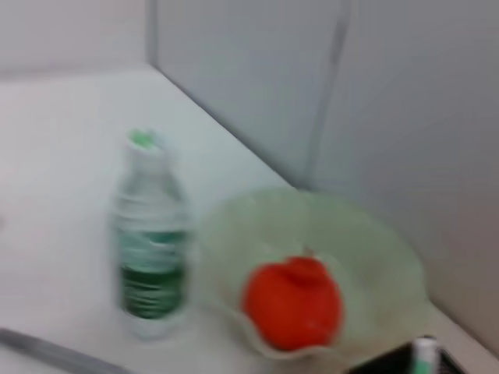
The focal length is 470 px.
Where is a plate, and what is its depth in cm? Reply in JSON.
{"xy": [389, 258], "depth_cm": 47.7}
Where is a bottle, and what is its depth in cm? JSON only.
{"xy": [152, 249], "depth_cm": 35.0}
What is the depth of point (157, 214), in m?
0.34
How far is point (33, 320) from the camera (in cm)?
40.6
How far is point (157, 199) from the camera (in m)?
0.34
